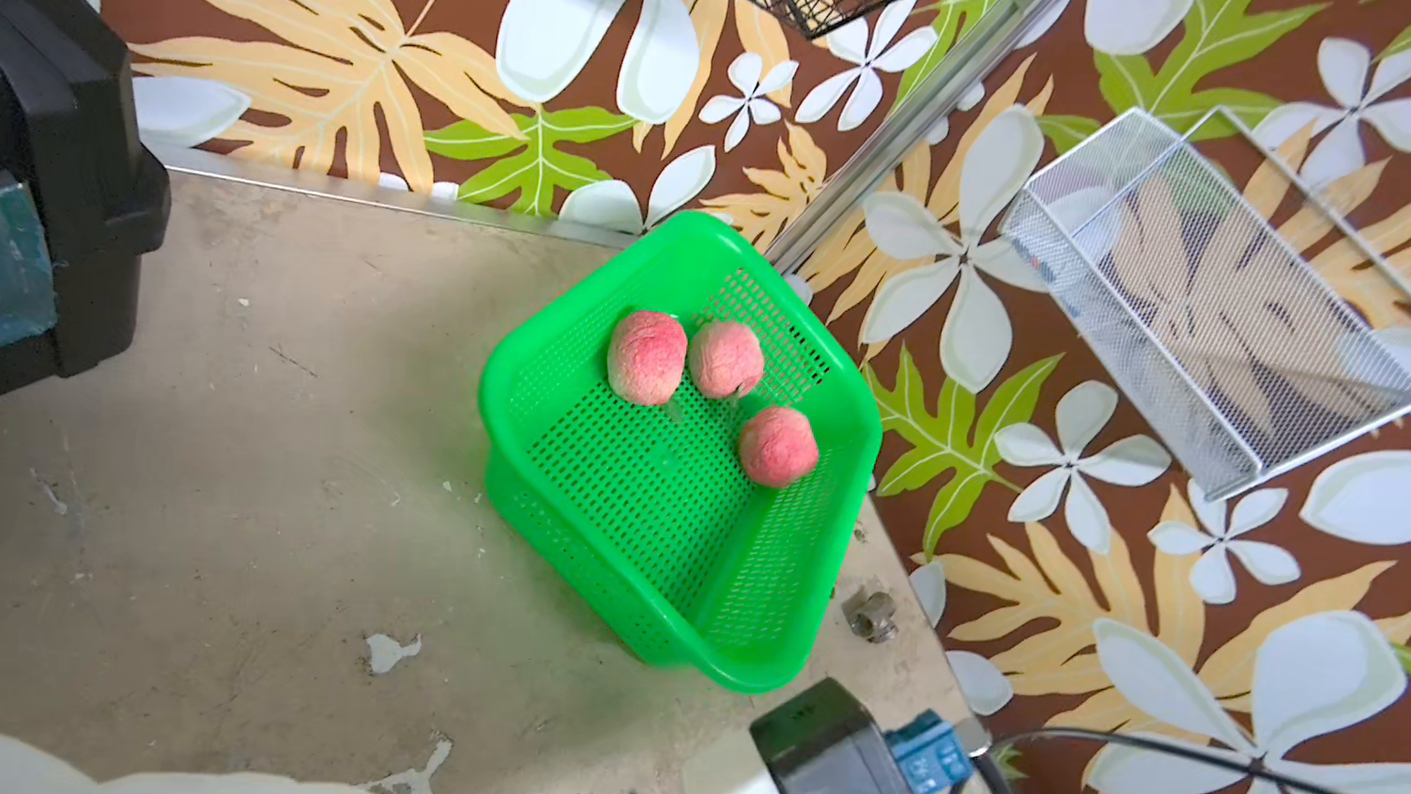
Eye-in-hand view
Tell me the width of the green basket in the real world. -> 264 millimetres.
